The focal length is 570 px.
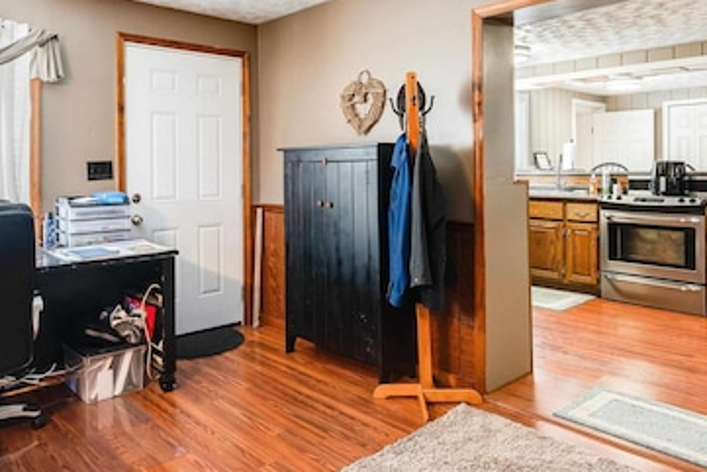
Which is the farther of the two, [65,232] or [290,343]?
[290,343]

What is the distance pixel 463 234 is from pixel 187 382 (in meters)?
1.82

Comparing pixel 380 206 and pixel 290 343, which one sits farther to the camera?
pixel 290 343

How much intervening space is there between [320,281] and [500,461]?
1493 millimetres

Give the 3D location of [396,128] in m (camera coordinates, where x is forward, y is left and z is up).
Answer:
(3.61, -0.26, 0.69)

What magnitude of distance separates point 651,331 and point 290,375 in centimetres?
282

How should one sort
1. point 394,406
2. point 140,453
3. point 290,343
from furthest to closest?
point 290,343 > point 394,406 > point 140,453

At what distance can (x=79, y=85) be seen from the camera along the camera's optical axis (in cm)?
346

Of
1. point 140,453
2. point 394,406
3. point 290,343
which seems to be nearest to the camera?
point 140,453

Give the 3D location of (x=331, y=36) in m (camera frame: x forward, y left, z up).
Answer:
(3.92, 0.16, 1.42)

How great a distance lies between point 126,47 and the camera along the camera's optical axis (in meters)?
3.67

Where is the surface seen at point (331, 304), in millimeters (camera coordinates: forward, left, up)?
(3616, 149, -406)

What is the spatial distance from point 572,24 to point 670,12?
0.67 meters

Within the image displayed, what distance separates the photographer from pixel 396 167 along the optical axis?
3.15m

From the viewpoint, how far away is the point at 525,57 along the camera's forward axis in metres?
5.98

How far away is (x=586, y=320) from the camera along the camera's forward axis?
16.3 ft

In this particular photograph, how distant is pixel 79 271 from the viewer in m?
2.89

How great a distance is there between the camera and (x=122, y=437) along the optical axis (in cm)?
275

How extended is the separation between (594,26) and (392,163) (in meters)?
2.62

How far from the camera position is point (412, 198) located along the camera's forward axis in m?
3.07

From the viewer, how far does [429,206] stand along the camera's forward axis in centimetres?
311

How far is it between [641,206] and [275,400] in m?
3.85

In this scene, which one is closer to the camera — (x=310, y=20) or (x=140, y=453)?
(x=140, y=453)
